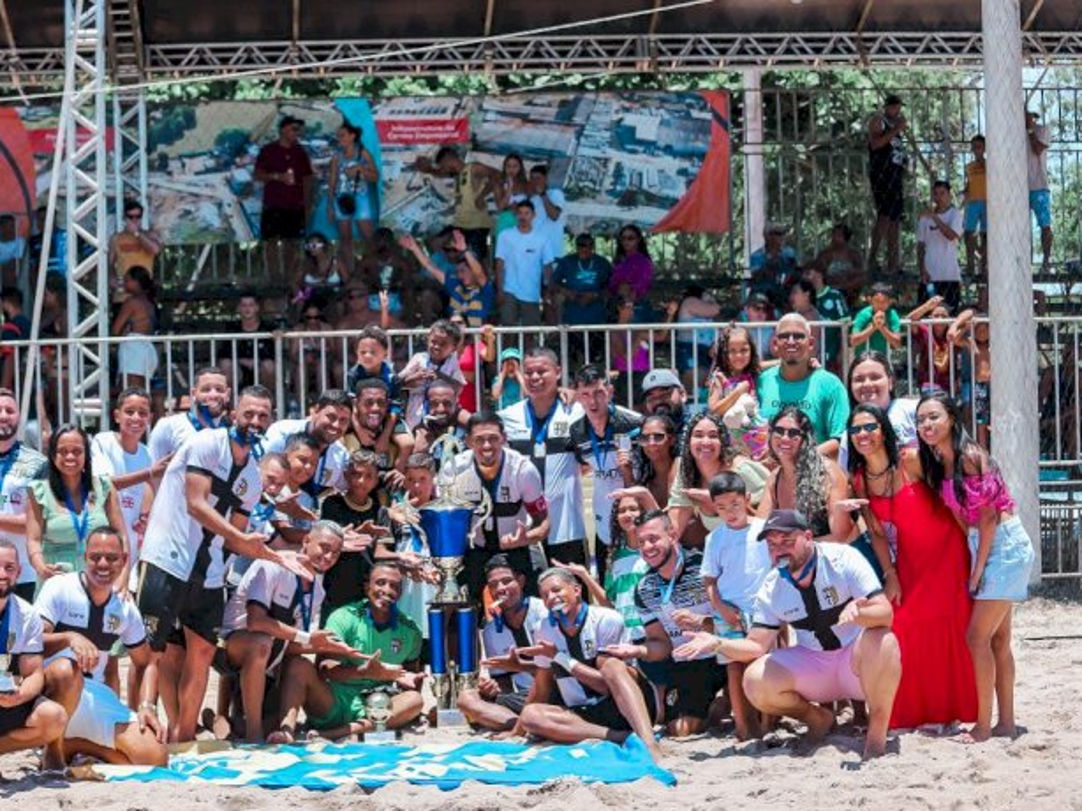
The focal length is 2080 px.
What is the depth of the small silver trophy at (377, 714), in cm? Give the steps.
Endpoints: (379, 686), (379, 742)
True size ≈ 26.9 cm
Size in the image = 742 − 686 = 56 px
Distance from the camera = focal length × true size / size in the image = 2080 × 26.9 / 56 = 999.1 cm
